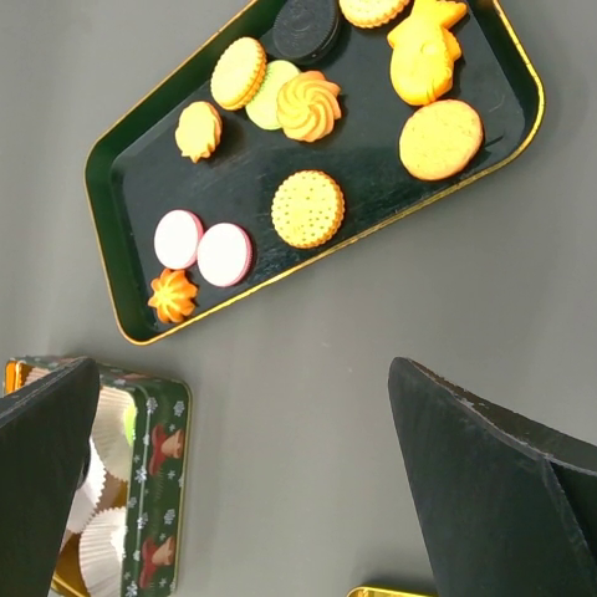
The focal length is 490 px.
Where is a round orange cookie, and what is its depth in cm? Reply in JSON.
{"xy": [442, 137], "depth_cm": 26.0}
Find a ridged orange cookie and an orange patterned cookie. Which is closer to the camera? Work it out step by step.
Ridged orange cookie: at (239, 71), depth ≈ 33.0 cm
Orange patterned cookie: at (309, 108), depth ≈ 29.8 cm
Comparison: 29.8 < 33.0
Closer to the camera: orange patterned cookie
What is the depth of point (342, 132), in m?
0.304
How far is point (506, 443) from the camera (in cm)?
8.3
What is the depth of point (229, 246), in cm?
34.0
